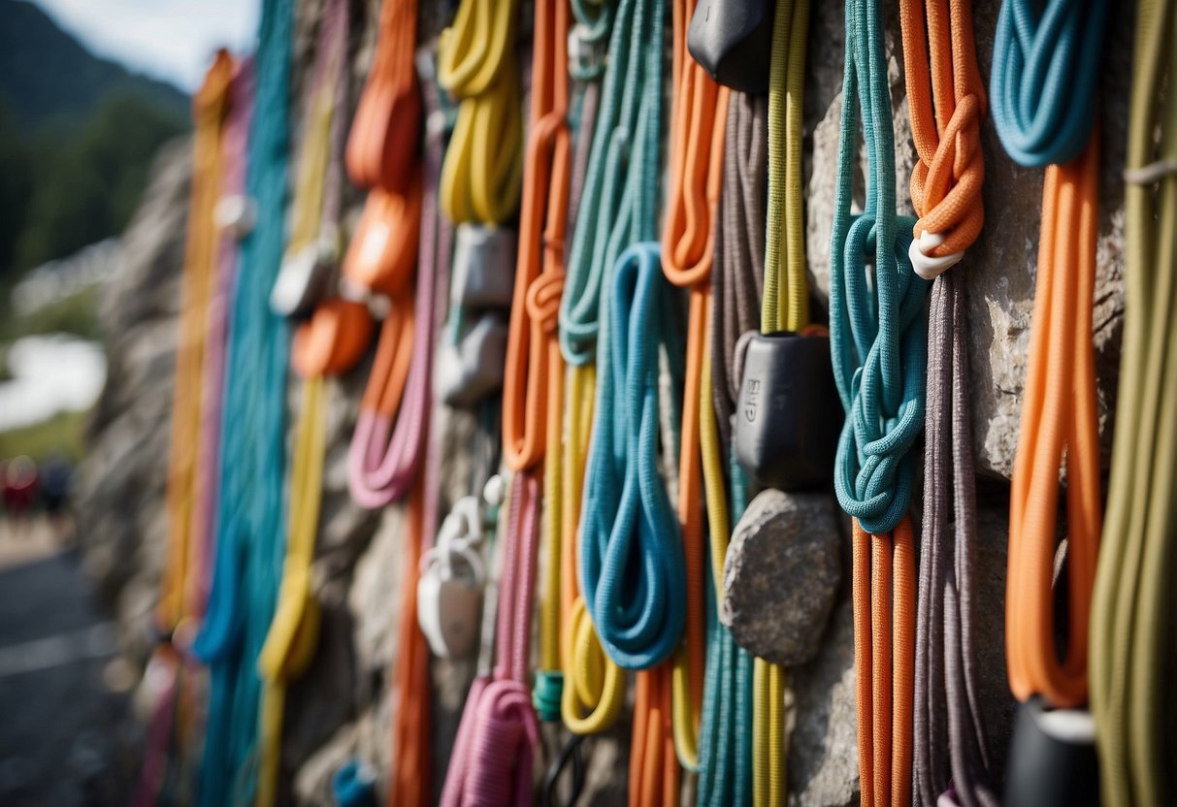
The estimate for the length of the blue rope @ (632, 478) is 325 mm.
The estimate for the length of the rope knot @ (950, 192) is 114 mm.
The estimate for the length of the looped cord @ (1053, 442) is 310 mm.
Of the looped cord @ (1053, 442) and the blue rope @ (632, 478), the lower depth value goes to the looped cord.
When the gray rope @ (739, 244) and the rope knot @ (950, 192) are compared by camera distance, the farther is the gray rope.
